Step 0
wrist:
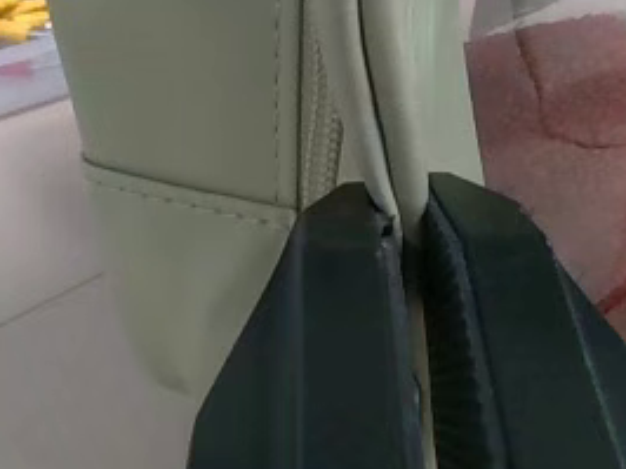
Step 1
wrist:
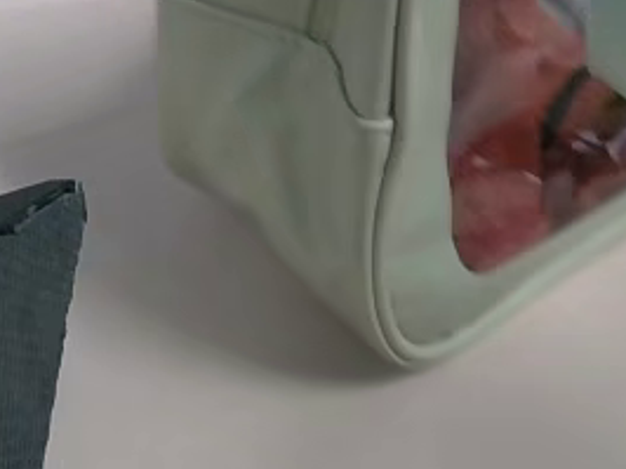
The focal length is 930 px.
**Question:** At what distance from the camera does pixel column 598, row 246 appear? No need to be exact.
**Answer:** Around 26 cm.

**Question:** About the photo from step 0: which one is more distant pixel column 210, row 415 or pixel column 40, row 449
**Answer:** Farther: pixel column 40, row 449

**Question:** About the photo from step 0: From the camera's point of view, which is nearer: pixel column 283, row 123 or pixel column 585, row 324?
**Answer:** Should be pixel column 585, row 324.

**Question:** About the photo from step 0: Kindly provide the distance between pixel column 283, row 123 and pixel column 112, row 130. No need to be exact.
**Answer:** Around 4 cm, point to point.

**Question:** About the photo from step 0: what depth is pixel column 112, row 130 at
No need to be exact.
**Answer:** Around 15 cm.

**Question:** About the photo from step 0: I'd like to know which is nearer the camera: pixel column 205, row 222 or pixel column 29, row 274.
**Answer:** It looks like pixel column 205, row 222 is nearer.

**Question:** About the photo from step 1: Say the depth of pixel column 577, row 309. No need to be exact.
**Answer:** I'd estimate 24 cm.

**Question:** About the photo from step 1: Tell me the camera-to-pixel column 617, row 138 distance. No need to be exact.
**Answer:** Depth: 24 cm.

